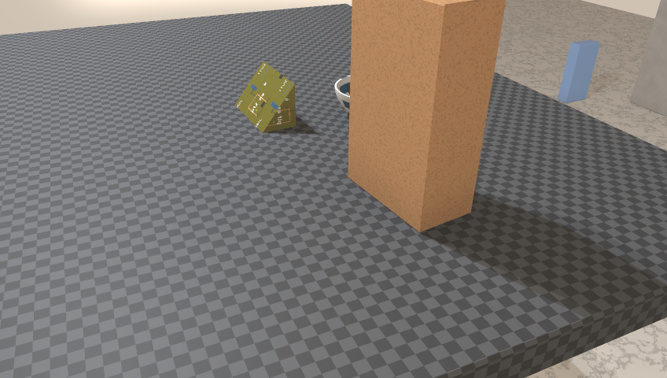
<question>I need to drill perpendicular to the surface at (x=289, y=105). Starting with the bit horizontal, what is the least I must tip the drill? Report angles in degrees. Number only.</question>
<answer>0</answer>
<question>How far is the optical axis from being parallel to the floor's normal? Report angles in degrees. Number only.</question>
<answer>59</answer>
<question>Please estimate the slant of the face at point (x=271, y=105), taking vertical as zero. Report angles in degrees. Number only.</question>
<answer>39</answer>
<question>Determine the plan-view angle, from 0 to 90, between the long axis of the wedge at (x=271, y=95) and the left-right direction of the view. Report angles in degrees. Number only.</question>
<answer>62</answer>
